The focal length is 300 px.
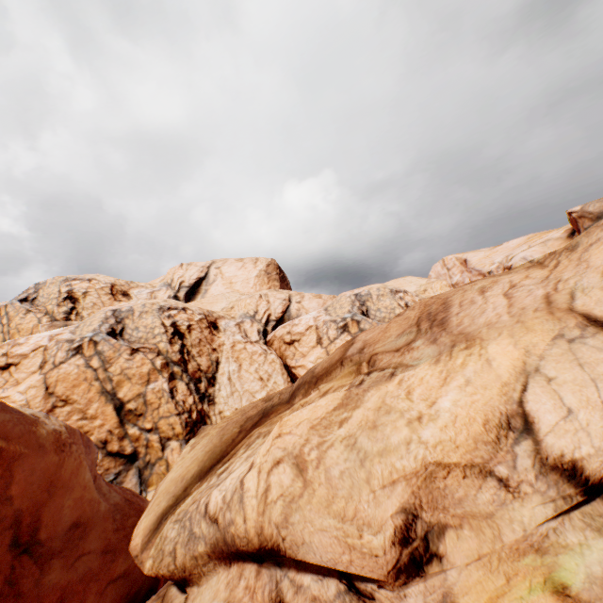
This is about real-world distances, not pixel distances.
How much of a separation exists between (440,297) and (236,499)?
7.72 metres

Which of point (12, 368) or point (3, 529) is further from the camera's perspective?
point (12, 368)

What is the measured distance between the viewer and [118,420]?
85.7ft

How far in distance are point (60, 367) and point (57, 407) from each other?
10.8 feet

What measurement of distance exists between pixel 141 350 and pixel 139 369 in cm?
187

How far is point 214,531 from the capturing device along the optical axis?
226 inches

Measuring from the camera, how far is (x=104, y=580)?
8812 millimetres

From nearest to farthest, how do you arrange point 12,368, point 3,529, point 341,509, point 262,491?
point 341,509, point 262,491, point 3,529, point 12,368

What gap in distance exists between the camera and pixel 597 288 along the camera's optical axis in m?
5.79

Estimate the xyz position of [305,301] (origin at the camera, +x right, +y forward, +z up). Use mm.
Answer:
(636, 45219, 71)

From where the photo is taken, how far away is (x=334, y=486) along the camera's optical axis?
4.45m

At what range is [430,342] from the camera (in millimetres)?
6910

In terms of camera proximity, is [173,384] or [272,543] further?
[173,384]

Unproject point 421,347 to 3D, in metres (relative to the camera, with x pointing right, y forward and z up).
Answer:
(2.76, 6.92, -1.05)

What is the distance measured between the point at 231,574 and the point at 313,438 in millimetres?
3674

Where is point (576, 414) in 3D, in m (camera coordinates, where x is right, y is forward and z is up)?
(3.98, 4.37, -1.63)

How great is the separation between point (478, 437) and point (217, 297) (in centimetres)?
4591

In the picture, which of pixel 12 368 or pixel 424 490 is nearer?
pixel 424 490

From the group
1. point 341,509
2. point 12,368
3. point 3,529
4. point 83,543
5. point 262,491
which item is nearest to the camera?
point 341,509

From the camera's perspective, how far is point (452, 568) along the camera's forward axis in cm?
419

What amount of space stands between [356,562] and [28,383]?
31846 mm

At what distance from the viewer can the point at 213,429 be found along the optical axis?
9.95 meters

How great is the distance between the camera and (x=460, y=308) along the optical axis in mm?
7805
